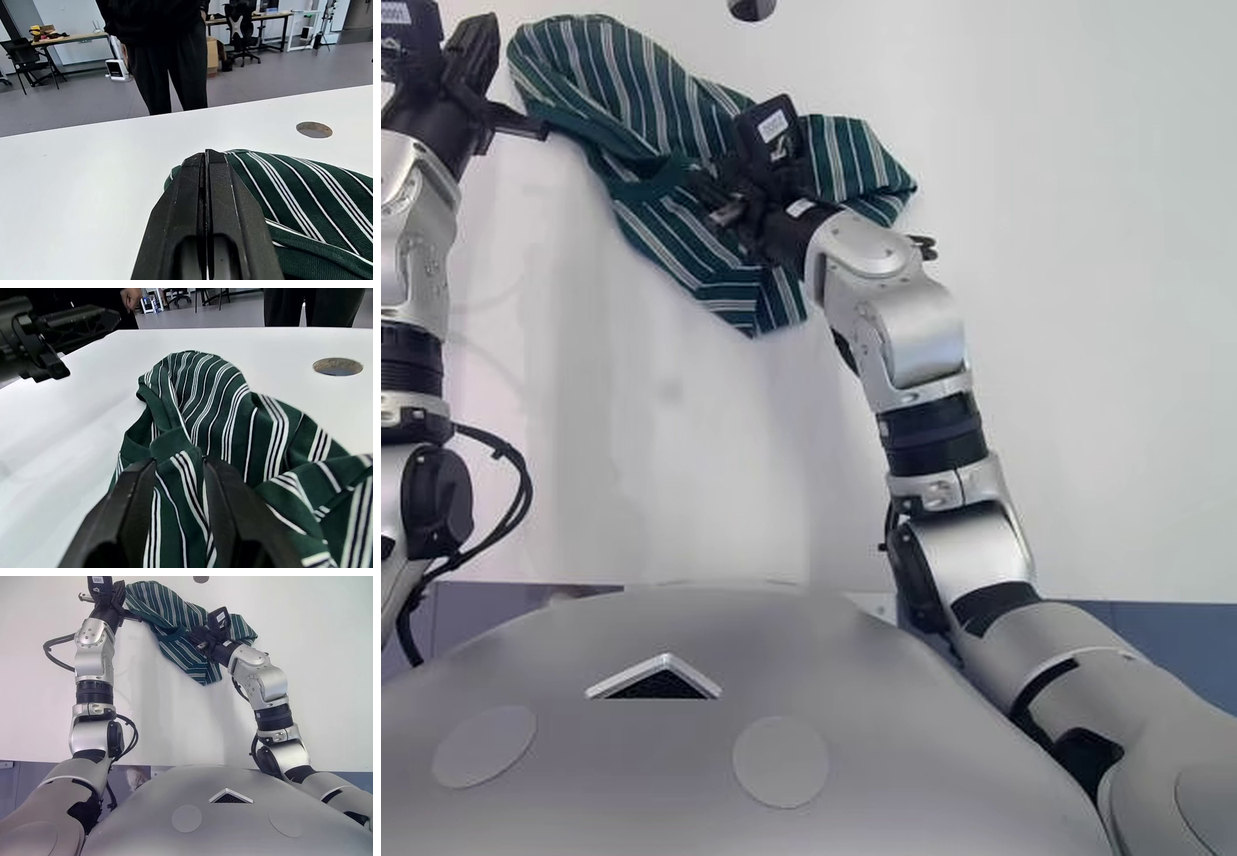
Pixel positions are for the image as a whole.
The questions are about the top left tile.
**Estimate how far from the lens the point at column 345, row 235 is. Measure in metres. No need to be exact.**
0.15

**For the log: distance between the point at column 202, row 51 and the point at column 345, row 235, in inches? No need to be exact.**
35

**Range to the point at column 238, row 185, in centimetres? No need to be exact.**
7

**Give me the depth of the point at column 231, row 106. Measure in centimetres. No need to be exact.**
42

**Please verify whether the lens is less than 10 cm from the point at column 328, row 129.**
no

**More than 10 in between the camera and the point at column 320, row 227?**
no

